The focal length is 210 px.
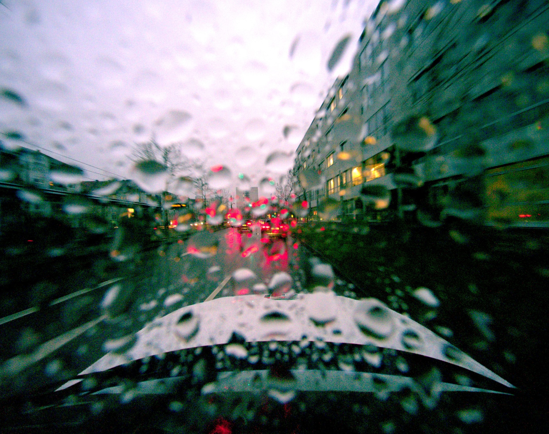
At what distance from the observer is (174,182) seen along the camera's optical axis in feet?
56.9

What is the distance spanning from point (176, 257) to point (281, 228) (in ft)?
21.7

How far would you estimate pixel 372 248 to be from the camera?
24.0 ft

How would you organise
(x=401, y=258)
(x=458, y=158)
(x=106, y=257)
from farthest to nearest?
(x=458, y=158)
(x=106, y=257)
(x=401, y=258)

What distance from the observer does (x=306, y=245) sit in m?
11.3

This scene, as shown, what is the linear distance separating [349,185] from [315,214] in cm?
1503

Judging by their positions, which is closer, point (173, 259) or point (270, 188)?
point (173, 259)

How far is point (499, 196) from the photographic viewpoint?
9.74 metres

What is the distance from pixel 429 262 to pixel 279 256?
920 cm

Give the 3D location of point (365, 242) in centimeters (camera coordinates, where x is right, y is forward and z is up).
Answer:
(377, 883, -113)

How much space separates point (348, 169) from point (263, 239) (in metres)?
16.1

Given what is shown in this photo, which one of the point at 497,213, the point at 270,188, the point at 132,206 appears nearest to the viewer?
the point at 497,213

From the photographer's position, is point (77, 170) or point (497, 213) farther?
point (77, 170)

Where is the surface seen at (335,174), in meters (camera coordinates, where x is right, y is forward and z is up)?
(7.83, 28.21, 5.63)

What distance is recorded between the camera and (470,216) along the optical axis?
1051cm

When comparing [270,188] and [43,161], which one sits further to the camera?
[43,161]

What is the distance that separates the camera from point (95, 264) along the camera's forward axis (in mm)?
7251

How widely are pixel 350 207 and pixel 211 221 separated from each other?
77.1 feet

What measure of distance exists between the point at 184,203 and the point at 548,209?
2390 centimetres

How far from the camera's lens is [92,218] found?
8.62m

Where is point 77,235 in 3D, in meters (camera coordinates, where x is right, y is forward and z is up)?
(-7.74, 7.92, -0.74)

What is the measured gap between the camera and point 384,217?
21896mm

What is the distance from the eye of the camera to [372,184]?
64.3 ft
